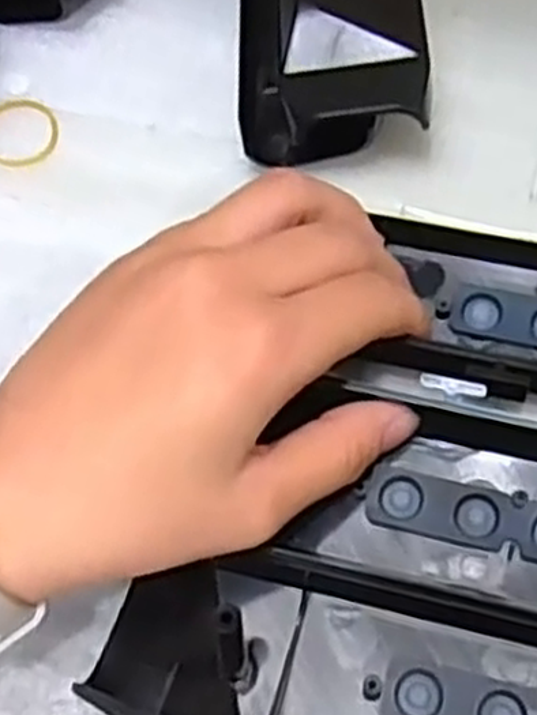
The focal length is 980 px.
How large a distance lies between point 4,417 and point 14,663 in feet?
0.254

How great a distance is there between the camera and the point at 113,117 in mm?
360

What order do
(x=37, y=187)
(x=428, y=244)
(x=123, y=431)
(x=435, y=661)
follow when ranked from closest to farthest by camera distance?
(x=123, y=431), (x=435, y=661), (x=428, y=244), (x=37, y=187)

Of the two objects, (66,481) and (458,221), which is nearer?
(66,481)

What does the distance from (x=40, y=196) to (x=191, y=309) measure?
138 mm

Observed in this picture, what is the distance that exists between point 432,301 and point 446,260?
1.7 cm

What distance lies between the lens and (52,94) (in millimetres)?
365

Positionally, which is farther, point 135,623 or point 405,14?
point 405,14

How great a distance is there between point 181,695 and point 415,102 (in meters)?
0.190

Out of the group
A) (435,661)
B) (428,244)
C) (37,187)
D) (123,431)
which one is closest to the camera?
(123,431)

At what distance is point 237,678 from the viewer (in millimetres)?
271

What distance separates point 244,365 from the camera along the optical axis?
0.758ft

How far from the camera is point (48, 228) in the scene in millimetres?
344

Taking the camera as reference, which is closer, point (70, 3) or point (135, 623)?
point (135, 623)

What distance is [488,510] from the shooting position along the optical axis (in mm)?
279

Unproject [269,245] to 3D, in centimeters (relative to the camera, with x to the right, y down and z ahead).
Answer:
(0.0, -2.9, 24.8)

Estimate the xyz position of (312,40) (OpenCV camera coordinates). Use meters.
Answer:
(0.015, -0.105, 0.318)

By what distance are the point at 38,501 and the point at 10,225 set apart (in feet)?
0.468

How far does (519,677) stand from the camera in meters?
0.262

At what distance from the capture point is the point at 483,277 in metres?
0.312

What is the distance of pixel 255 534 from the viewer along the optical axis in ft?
0.826

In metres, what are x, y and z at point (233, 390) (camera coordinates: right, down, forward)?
(-0.008, 0.007, 0.231)

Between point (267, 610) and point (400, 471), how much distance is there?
0.054 m
